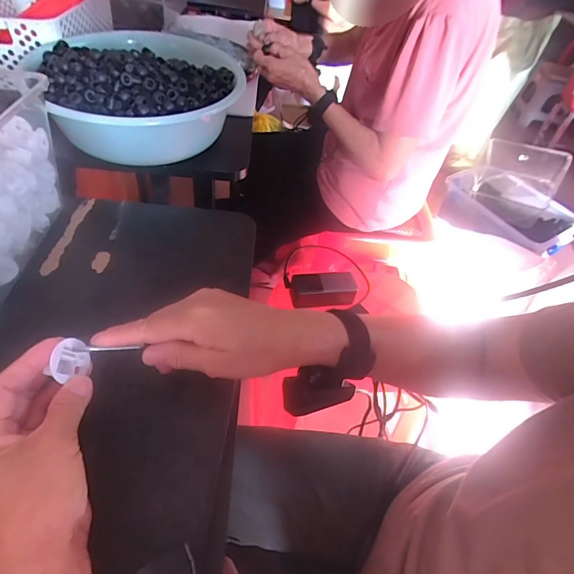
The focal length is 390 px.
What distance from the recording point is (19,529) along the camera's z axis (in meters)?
0.205

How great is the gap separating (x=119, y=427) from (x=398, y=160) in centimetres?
66.1

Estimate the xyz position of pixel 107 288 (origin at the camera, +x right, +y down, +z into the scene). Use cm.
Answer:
(-19.3, 0.2, 41.9)

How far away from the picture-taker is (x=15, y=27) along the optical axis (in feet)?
1.874

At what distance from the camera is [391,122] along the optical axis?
0.686m

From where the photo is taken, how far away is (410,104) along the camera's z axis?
0.656 metres

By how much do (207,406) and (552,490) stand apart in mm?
248

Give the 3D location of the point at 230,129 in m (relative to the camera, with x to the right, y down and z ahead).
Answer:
(-0.096, -0.269, 0.667)

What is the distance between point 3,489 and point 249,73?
2.695ft

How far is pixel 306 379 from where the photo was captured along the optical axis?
0.348 meters

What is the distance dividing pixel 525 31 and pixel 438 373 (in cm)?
233.2

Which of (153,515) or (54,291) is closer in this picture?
(153,515)

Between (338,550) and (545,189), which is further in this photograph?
(545,189)

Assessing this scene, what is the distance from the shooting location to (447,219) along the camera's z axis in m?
1.437

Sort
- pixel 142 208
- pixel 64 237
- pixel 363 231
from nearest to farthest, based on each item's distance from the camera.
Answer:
pixel 64 237, pixel 142 208, pixel 363 231

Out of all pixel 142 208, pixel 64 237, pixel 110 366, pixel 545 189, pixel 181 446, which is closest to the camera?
pixel 181 446

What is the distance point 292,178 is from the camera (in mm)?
963

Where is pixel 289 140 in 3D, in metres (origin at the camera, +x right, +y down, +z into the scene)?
(0.006, -0.412, 1.099)

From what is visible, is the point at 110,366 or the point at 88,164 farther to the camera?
the point at 88,164

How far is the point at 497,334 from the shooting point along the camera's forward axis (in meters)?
0.361

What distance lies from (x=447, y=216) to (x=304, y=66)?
2.992 feet

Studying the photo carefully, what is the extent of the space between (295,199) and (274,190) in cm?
5.9

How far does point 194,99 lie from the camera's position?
0.516m
